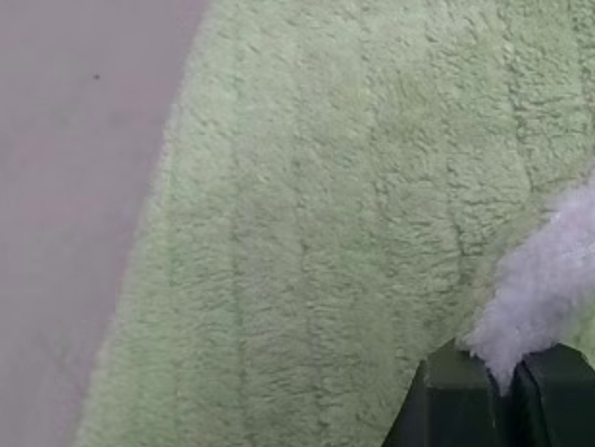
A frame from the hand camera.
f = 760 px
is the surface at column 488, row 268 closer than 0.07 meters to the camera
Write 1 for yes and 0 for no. 0
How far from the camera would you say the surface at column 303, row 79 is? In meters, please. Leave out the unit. 0.132
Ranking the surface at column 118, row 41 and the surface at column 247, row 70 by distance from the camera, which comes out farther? surface at column 118, row 41
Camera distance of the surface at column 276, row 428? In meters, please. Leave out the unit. 0.099
